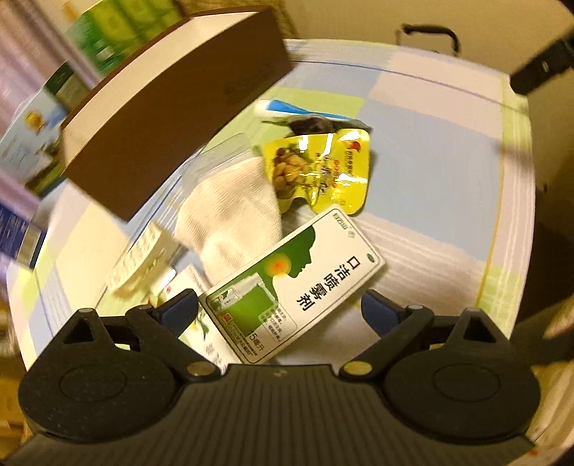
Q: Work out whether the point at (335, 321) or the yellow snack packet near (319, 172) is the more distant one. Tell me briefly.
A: I think the yellow snack packet near (319, 172).
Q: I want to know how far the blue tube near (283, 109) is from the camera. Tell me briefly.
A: Estimated at 27.9 cm.
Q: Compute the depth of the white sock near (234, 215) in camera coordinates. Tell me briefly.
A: Approximately 19.2 cm.
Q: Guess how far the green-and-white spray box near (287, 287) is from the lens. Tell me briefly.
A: I'd estimate 15.8 cm.
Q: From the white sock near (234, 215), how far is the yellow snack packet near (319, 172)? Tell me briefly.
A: 8.7 cm
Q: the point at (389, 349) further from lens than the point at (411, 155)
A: No.
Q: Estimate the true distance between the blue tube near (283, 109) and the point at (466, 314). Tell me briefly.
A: It's about 26.9 cm.
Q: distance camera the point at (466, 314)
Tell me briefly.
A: The camera is 7.7 cm from the point at (466, 314).
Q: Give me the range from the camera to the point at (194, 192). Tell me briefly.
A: Approximately 18.8 cm.
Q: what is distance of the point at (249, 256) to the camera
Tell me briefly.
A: It's about 19.0 cm away.
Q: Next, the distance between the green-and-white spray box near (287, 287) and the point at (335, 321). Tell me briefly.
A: Somewhere around 5.8 cm.
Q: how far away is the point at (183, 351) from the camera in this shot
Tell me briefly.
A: I'd estimate 6.7 cm.
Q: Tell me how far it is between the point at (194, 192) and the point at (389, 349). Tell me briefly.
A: Straight line: 16.5 cm.
